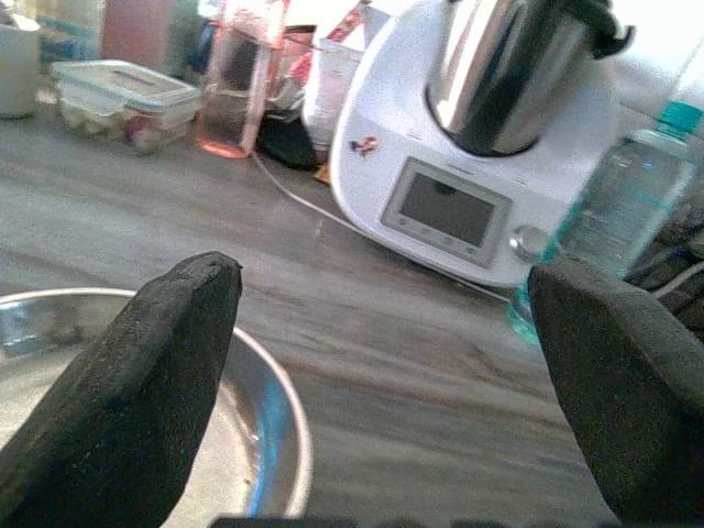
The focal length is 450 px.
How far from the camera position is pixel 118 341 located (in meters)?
0.063

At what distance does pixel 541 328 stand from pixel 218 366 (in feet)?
0.225

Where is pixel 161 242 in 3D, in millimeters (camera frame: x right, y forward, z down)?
(-143, 335, -9)

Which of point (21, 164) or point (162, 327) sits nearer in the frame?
point (162, 327)

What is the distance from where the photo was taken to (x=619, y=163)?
1.161ft

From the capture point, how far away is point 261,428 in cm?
19.2

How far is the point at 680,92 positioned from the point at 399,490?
746mm

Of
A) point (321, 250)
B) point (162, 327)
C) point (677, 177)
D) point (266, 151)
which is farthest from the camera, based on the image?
point (266, 151)

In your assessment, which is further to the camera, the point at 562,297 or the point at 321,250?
the point at 321,250

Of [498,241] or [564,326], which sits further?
[498,241]

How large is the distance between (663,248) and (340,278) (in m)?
0.519

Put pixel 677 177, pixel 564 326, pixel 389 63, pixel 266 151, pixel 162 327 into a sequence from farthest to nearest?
pixel 266 151
pixel 389 63
pixel 677 177
pixel 564 326
pixel 162 327

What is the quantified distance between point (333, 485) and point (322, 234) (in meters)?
0.285

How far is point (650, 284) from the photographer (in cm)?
66.0

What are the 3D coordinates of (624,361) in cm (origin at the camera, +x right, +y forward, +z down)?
(4.3, 6.9, 1.7)

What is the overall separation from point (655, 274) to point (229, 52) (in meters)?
0.664

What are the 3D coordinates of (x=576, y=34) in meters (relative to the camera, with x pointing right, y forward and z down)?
(0.221, 0.434, -0.215)

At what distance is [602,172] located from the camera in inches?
14.40

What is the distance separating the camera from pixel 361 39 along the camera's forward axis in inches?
25.56

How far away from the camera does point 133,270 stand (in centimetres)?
29.2

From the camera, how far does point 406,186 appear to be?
1.518 feet

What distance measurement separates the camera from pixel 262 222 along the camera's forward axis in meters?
0.433

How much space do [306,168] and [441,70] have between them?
0.223m
